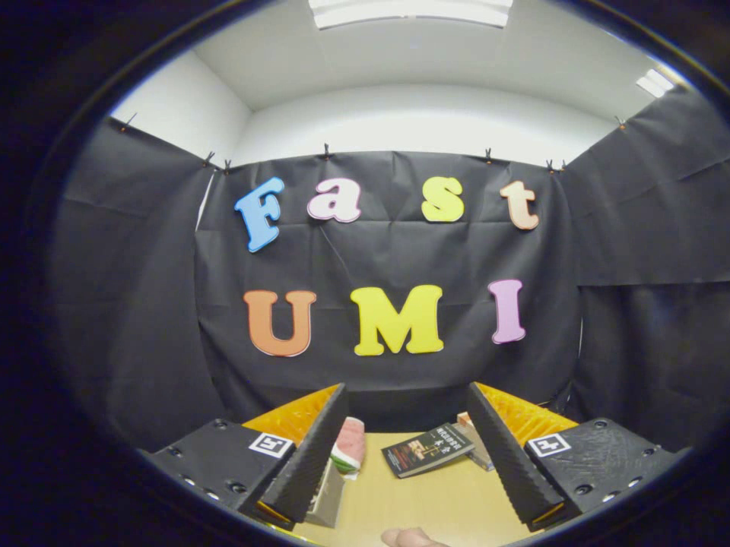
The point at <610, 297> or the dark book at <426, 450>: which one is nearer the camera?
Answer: The dark book at <426, 450>
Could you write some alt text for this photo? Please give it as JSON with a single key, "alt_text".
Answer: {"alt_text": "Fisheye view between two gripper jaws of a table with a dark book, with colourful letters spelling Fast UMI on a black curtain behind"}
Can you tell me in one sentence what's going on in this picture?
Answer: A fisheye view looks past two black gripper jaws at a light wooden table with a dark book and a few other items on it, in front of black curtains decorated with colourful letters.
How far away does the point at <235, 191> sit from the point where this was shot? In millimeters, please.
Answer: 1090 mm
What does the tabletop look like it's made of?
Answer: It looks like light-coloured wood.
